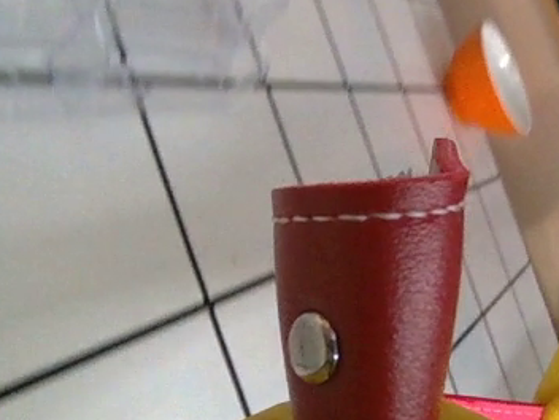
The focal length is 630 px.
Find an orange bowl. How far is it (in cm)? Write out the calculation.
Pixel: (486, 96)
Edges: (467, 40), (500, 133)
Apparent size = sqrt((500 - 467)^2 + (133 - 40)^2) = 99 px
Physical size ≈ 9.4 cm
Depth = focal length * physical size / apparent size = 630 * 9.4 / 99 = 59.8 cm
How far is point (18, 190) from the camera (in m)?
0.208
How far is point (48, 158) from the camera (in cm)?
22.1
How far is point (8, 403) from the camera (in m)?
0.184
